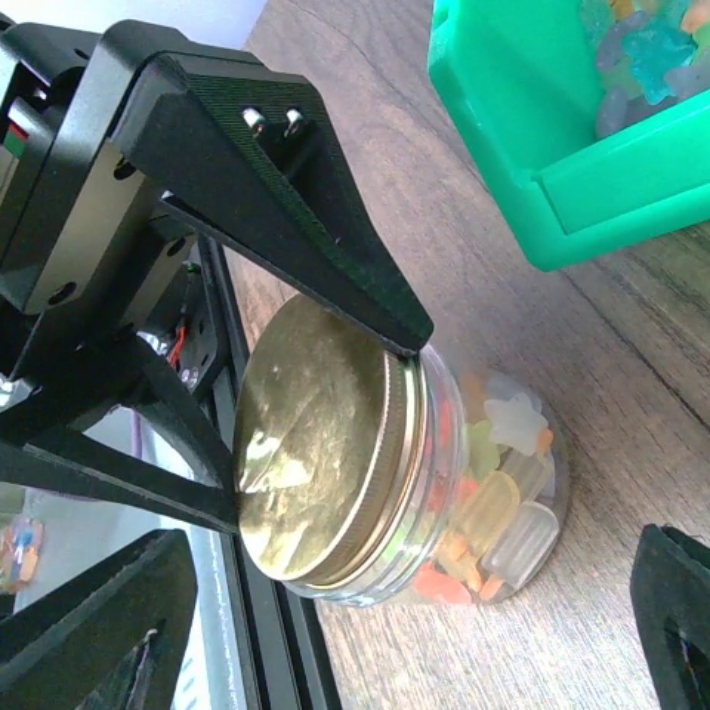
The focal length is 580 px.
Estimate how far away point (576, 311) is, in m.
0.196
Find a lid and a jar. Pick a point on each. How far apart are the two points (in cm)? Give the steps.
Lid: at (333, 407), depth: about 15.0 cm
Jar: at (401, 479), depth: about 13.4 cm
Difference across the image: about 2.3 cm
Depth difference = 15.0 - 13.4 = 1.6 cm
Distance = sqrt(difference across the image^2 + depth difference^2) = sqrt(2.3^2 + 1.6^2) = 2.8 cm
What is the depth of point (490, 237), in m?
0.237
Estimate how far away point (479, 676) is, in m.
0.185
